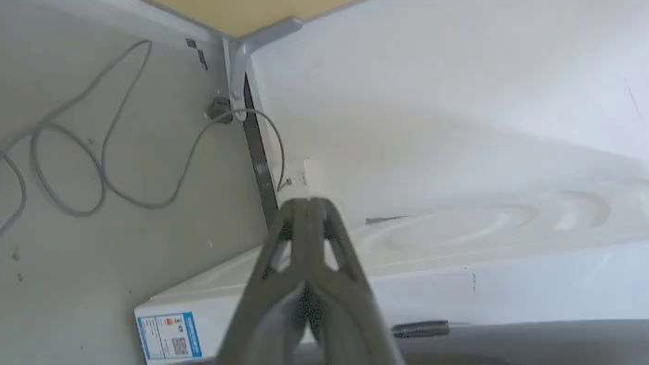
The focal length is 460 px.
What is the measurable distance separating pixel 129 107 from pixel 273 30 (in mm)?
349

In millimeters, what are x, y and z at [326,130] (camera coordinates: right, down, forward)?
(2, -130, 1162)

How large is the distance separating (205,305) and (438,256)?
0.344m

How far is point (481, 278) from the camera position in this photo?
530mm

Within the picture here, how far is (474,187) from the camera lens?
1026 mm

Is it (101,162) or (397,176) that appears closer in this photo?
(101,162)

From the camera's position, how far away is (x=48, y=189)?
0.640 m

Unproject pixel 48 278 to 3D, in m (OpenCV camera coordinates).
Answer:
(-0.380, 0.133, 0.613)

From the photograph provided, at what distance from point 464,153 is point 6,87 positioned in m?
0.863

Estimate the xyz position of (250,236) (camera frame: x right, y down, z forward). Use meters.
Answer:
(-0.175, 0.129, 1.059)

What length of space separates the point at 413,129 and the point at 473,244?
48.3 centimetres

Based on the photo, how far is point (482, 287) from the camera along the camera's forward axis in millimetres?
528

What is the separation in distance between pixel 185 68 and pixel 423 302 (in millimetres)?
717

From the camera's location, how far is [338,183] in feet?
3.792

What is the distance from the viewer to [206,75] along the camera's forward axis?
1.047 meters

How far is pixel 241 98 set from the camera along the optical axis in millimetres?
1154

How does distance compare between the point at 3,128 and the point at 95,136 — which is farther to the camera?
the point at 95,136

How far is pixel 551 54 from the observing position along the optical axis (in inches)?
37.54

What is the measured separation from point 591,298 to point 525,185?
53.6 centimetres

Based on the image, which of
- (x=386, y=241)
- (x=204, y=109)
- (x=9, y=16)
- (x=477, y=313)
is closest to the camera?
(x=477, y=313)

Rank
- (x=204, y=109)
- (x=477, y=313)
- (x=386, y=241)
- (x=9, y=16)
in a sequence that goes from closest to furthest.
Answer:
1. (x=477, y=313)
2. (x=9, y=16)
3. (x=386, y=241)
4. (x=204, y=109)

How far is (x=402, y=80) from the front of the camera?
1.083m

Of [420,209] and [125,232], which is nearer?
[125,232]
